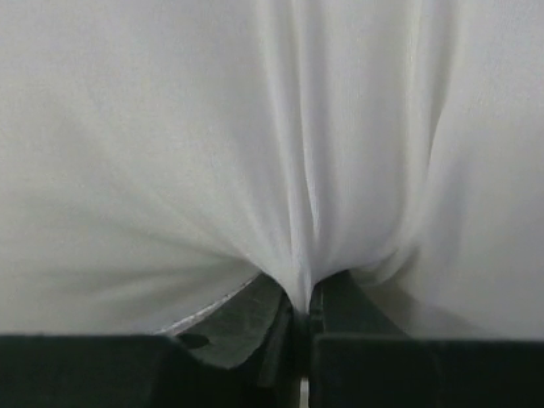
> At what distance from the camera does point (120, 121) appear? (in cm)
14.5cm
> How far does point (179, 42) lie from the point of view of this shot? (in cm)
14.2cm
> What is the Euclidean distance between point (179, 42) and point (362, 66)? (in cm)
5.0cm
> Point (362, 66) — depth? (in cm)
13.2cm
> Tell me how far it is between point (373, 163) and point (120, 121). (in cm)
7.0cm
> At what distance from the camera does point (208, 153) appear? (in cm)
13.5cm
> From the camera, how far is point (145, 242)? (in cm)
15.1cm
